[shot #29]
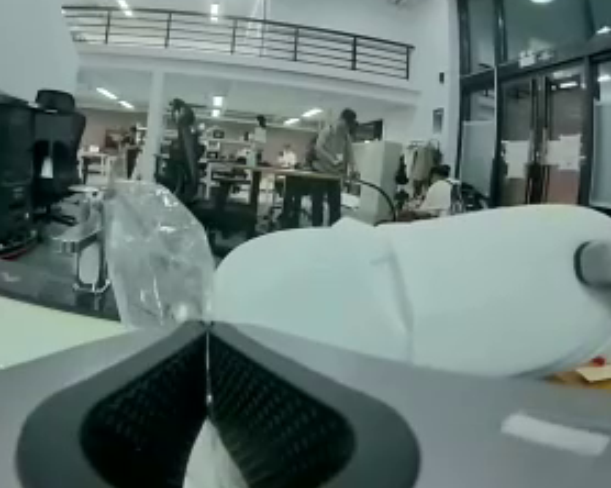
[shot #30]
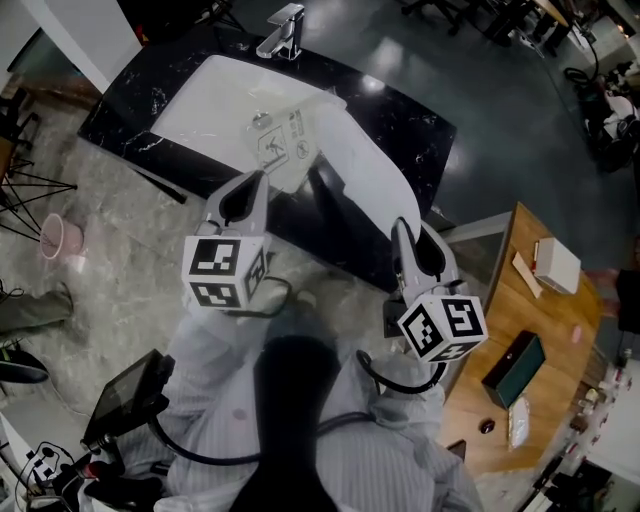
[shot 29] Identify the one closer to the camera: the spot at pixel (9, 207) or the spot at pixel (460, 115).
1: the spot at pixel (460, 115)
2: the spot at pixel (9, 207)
2: the spot at pixel (9, 207)
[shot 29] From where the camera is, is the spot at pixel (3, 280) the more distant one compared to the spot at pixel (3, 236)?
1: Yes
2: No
2: No
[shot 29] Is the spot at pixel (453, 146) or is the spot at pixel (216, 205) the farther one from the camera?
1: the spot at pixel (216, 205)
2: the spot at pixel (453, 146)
2: the spot at pixel (453, 146)
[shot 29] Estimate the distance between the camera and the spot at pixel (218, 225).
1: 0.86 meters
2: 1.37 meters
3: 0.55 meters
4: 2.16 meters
4: 2.16 meters
